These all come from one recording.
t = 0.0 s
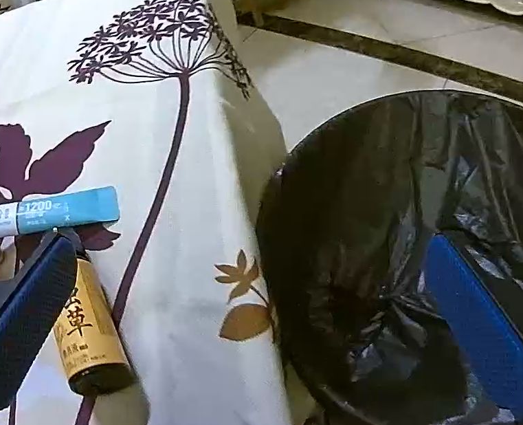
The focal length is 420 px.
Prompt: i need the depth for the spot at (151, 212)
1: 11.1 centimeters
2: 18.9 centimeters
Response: 2

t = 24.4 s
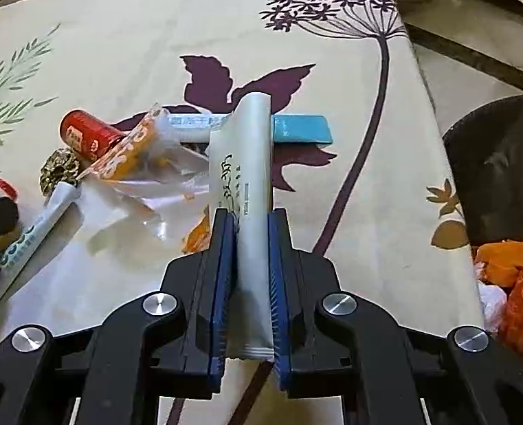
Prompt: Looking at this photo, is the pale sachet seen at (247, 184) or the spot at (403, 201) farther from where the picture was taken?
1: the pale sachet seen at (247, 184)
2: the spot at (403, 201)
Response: 2

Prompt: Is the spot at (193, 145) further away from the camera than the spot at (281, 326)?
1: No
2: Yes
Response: 2

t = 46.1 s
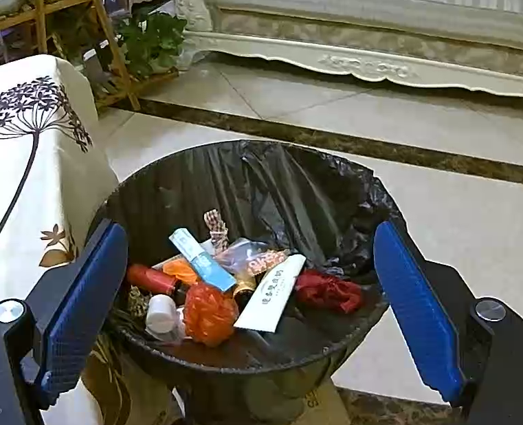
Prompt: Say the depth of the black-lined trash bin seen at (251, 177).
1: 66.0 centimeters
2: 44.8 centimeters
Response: 2

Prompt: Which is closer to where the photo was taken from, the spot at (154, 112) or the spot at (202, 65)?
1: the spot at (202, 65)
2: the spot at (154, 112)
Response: 2

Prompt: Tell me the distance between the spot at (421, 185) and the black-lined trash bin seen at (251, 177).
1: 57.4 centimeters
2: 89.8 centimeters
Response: 2

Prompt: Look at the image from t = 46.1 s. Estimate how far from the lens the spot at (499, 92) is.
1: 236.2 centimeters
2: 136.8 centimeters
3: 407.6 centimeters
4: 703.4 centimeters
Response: 2

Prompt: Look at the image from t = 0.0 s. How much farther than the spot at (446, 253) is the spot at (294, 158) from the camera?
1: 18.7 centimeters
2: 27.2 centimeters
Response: 1

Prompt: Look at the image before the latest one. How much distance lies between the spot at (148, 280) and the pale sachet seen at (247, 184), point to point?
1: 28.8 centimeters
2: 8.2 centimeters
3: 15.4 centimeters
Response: 2

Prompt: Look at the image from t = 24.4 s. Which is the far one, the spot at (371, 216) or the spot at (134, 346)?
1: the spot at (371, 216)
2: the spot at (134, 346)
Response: 1

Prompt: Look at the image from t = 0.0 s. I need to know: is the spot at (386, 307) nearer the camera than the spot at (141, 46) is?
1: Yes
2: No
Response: 2

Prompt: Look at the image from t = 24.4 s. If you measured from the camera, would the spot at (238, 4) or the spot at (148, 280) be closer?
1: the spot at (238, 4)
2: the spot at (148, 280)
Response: 2

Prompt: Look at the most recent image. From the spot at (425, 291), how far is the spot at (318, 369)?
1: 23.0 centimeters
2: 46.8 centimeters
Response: 1

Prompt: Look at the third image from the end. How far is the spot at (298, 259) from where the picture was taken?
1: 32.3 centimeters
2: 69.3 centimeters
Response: 1

